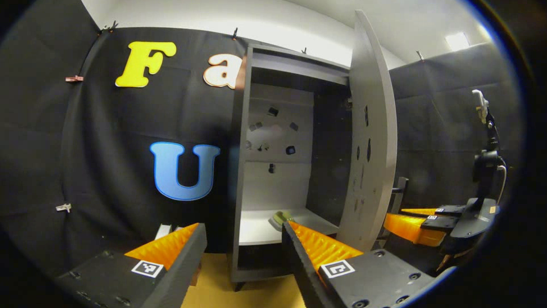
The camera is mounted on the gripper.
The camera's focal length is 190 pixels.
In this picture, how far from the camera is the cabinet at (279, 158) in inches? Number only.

31.9

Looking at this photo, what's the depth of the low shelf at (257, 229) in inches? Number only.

22.7

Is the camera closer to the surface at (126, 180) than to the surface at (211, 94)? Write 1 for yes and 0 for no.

1

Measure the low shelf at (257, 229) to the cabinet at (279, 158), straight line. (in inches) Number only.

14.4

